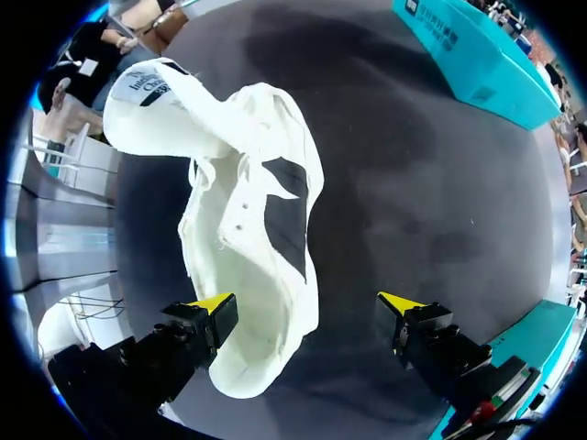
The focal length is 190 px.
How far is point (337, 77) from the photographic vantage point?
0.212 meters

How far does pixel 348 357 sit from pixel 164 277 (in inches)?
10.92

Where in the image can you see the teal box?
(477, 54)

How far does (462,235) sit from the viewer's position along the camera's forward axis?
18.8 cm

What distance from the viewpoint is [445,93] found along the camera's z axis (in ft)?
0.639

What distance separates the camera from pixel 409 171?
198mm

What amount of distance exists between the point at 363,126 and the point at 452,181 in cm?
13.5

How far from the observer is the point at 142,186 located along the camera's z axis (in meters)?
0.233

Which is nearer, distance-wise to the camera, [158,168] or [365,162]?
[365,162]

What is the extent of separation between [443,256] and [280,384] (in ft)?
0.903

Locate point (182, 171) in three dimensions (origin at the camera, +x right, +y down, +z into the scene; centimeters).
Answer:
(-17.5, -7.6, 22.5)

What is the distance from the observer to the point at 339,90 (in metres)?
0.211

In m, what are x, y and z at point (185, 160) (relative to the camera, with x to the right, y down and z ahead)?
(-0.173, -0.092, 0.226)

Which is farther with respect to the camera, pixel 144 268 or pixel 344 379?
pixel 144 268

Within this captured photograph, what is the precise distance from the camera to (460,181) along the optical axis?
190 millimetres

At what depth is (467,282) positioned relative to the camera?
18.3 centimetres

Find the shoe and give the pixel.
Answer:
(248,230)

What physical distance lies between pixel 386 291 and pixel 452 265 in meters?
0.096

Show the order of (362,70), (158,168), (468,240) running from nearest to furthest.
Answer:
(468,240) → (362,70) → (158,168)
